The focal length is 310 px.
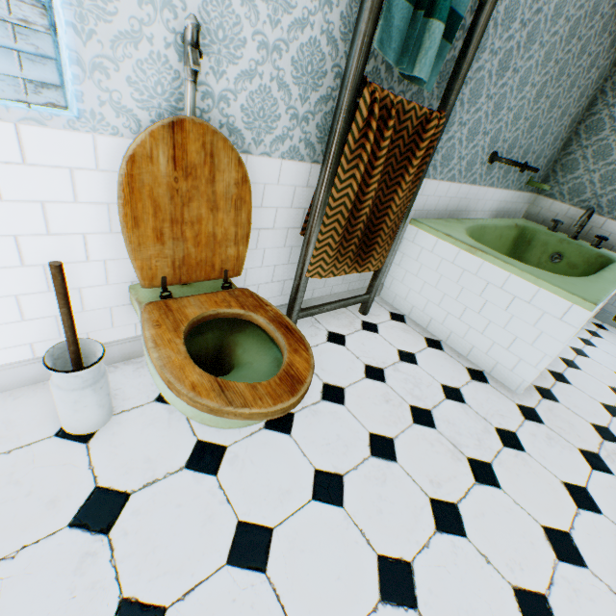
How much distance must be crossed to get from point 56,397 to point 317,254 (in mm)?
1456

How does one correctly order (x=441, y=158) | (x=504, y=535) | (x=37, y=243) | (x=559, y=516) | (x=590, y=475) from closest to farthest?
(x=37, y=243) < (x=504, y=535) < (x=559, y=516) < (x=590, y=475) < (x=441, y=158)

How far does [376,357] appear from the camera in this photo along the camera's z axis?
2342 millimetres

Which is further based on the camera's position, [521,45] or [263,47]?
[521,45]

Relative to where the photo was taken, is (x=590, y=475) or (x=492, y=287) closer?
(x=590, y=475)

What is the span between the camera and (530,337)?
2246mm

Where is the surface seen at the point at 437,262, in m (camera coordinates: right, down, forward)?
(1.13, -0.40, 2.68)

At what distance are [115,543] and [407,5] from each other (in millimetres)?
2520

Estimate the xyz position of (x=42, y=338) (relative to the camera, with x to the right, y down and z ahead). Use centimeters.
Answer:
(-123, 14, 143)

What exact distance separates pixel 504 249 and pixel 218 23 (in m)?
4.31

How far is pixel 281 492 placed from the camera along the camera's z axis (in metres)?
1.37

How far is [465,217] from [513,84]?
122cm

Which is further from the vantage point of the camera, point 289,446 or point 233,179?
point 289,446

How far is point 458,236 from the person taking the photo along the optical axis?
8.73ft

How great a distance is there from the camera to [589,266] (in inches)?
153

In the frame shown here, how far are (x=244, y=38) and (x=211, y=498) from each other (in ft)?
6.28

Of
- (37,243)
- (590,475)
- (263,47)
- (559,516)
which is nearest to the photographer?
(37,243)

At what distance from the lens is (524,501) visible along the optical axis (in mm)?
1614

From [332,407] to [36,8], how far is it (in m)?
2.01

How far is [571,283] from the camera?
7.39ft

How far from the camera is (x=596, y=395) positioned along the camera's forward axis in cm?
263

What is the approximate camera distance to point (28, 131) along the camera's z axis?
3.42ft

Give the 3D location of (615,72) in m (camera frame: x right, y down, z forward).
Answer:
(3.66, -2.80, 3.67)
